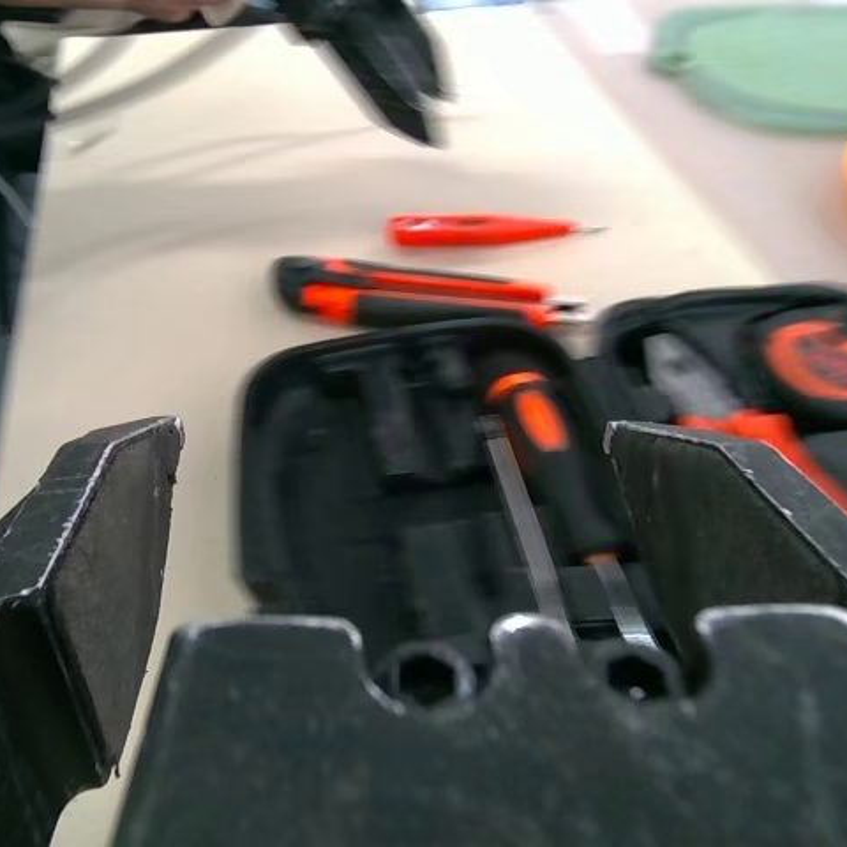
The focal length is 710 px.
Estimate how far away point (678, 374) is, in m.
0.289
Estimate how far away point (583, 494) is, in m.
0.250
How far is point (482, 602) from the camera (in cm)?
22.6
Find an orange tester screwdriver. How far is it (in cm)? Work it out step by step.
Location: (412, 230)
Endpoints: (387, 231), (602, 231)
Apparent size = 602 − 387 = 215 px
Real size ≈ 12.4 cm
Distance = focal length × real size ÷ apparent size = 710 × 12.4 ÷ 215 = 40.9 cm
